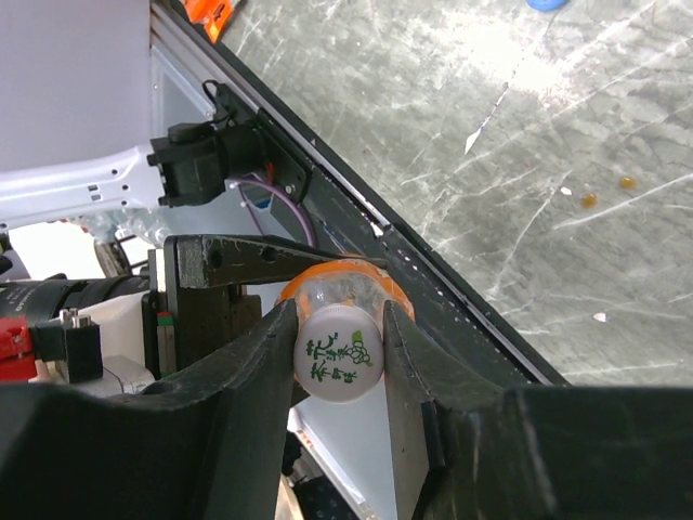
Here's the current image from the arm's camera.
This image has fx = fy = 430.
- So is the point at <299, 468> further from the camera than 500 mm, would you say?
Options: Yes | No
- Yes
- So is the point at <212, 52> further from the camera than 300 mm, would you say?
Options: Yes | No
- Yes
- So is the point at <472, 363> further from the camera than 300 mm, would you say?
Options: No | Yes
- Yes
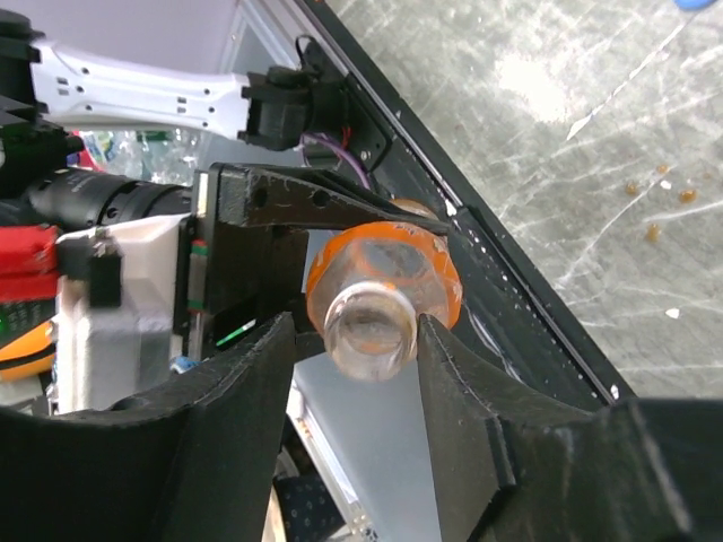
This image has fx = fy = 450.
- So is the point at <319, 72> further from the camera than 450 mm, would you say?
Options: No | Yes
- Yes
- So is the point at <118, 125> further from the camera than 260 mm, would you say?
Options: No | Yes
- Yes
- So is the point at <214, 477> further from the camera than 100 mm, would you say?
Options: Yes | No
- No
